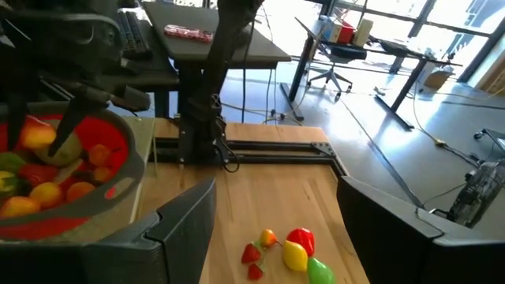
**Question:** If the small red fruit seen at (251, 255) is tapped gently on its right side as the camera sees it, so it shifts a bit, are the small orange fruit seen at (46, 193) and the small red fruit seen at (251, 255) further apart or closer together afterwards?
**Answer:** closer together

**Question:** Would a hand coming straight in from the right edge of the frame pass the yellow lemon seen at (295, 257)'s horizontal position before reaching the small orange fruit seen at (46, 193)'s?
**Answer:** yes

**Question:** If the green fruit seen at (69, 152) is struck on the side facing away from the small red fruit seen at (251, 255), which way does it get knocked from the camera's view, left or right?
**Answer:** right

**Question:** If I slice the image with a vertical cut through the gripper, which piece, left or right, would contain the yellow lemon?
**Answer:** right

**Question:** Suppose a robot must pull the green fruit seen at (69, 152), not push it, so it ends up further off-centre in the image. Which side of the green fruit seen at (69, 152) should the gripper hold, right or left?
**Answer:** left

